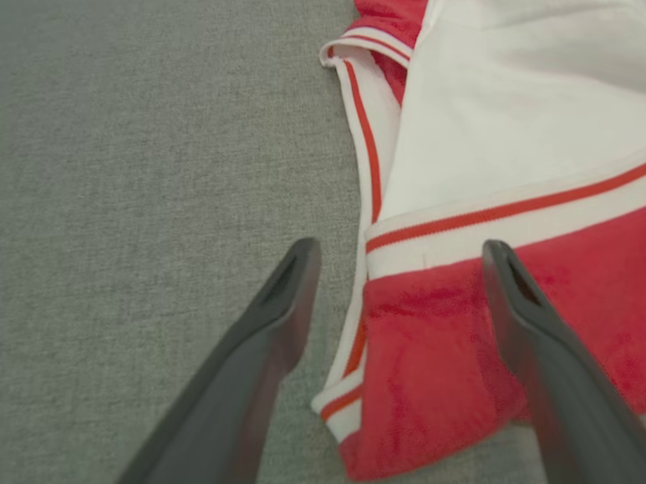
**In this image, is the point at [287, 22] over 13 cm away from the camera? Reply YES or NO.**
YES

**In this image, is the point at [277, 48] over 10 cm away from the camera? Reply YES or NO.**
YES

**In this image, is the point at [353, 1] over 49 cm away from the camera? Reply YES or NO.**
NO

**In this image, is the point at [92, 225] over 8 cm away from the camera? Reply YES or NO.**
YES

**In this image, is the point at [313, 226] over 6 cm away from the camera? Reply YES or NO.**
YES

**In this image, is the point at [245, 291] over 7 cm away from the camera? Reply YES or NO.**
YES

